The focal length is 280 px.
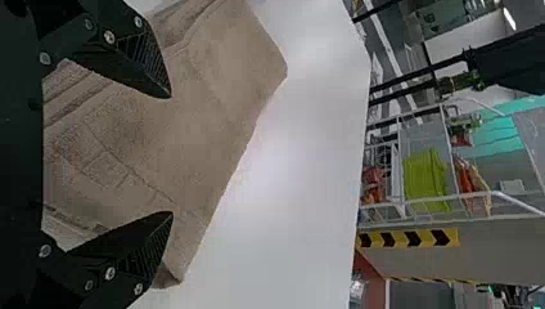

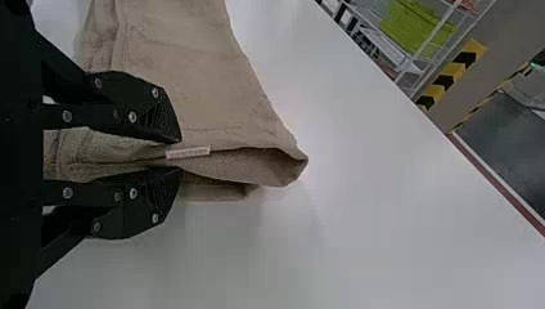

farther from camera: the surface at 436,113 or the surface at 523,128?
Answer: surface at 523,128
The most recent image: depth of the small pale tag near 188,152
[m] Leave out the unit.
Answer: 0.22
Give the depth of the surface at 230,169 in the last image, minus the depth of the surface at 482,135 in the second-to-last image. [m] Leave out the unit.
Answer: -1.86
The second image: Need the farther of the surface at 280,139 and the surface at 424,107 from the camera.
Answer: surface at 424,107
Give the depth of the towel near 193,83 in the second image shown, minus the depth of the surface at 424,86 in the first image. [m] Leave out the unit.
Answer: -2.11
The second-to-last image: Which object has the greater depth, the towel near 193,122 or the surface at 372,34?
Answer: surface at 372,34
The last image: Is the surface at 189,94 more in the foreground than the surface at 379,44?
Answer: Yes.
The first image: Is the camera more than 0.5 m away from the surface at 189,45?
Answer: No.
